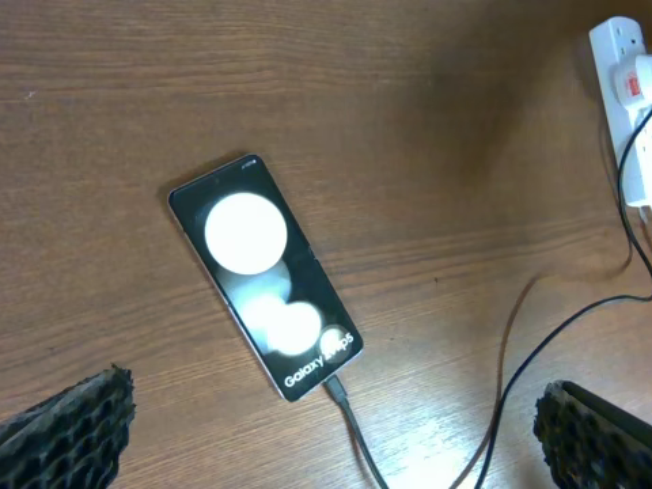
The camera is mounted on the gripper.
The real-world distance between the spot at column 379, row 378 and the spot at column 247, row 120 is approximately 8.6 inches.
The additional distance from the camera to the spot at column 427, row 154, beyond the spot at column 127, row 363, is 4.1 inches.
Straight-line distance, the spot at column 427, row 154 to the spot at column 588, row 99: 9.3 inches.
For the spot at column 588, row 99 versus the spot at column 379, row 378, closer to the camera is the spot at column 379, row 378.
